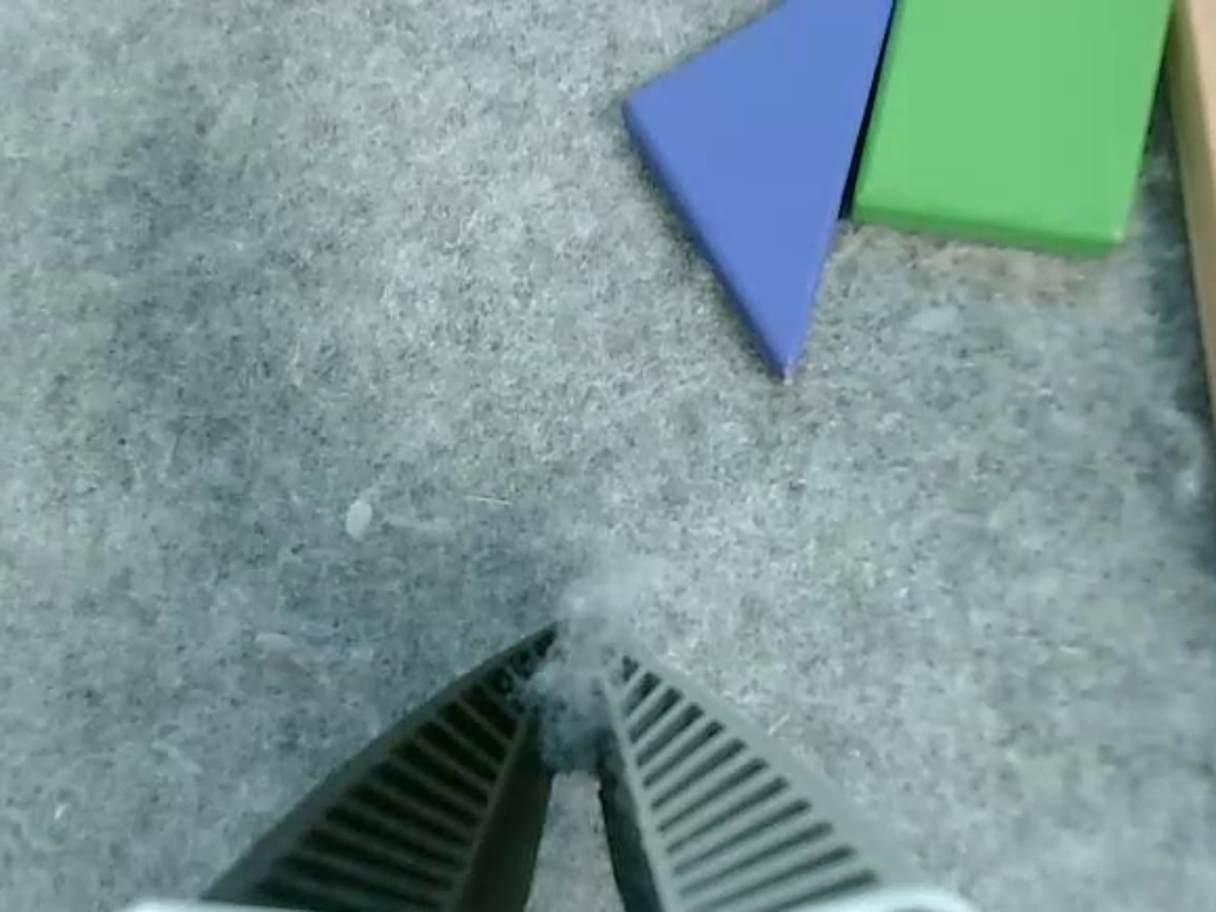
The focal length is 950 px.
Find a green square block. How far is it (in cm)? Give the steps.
Location: (1013, 104)
Opposite edges: (882, 90), (1145, 131)
Span in the image = sqrt((1145 - 882)^2 + (131 - 90)^2) = 266 px
True span: about 3.4 cm
Distance from the camera = focal length * true span / span in the image = 950 * 3.4 / 266 = 12.1 cm
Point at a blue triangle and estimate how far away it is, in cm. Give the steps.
Location: (746, 131)
Opposite edges: (631, 132), (846, 190)
Span in the image = sqrt((846 - 631)^2 + (190 - 132)^2) = 223 px
True span: about 3.2 cm
Distance from the camera = focal length * true span / span in the image = 950 * 3.2 / 223 = 13.6 cm
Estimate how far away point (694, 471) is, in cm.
13.8
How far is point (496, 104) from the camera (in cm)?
15.1
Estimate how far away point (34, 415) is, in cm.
16.1
